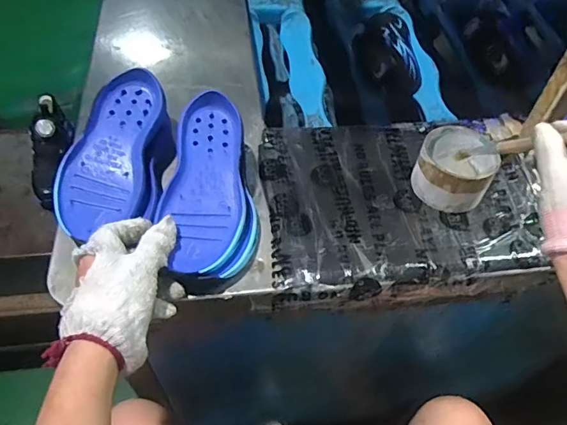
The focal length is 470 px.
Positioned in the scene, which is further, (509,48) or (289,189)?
(509,48)

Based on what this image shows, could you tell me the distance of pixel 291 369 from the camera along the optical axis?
871 millimetres

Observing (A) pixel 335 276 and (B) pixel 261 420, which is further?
(B) pixel 261 420

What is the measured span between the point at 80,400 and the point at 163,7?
65.4 centimetres

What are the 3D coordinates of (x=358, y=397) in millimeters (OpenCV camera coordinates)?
(156, 384, 969)

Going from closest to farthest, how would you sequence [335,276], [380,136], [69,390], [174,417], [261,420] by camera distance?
[69,390] < [335,276] < [380,136] < [174,417] < [261,420]

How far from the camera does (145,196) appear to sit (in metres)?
0.49

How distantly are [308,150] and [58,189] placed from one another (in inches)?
11.04

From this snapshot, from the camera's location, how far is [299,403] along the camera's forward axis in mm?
906

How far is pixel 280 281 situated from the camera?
1.528ft

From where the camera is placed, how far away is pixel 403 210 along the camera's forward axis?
20.63 inches

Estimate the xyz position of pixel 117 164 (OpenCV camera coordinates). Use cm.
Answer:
(-17.7, -5.1, 50.0)

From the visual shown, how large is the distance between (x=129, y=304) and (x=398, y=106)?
0.53m

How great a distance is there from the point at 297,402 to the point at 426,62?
663mm

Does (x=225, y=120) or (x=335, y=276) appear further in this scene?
(x=225, y=120)

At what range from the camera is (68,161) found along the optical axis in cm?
48.0

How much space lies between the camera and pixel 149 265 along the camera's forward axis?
0.40m

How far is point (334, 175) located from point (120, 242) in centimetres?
25.4

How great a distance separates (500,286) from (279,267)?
0.24 m

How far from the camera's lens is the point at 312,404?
3.024ft

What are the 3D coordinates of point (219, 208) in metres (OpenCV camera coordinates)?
(-0.065, -0.004, 0.479)

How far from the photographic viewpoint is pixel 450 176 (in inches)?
19.28

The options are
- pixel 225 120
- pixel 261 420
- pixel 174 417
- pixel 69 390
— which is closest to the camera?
pixel 69 390
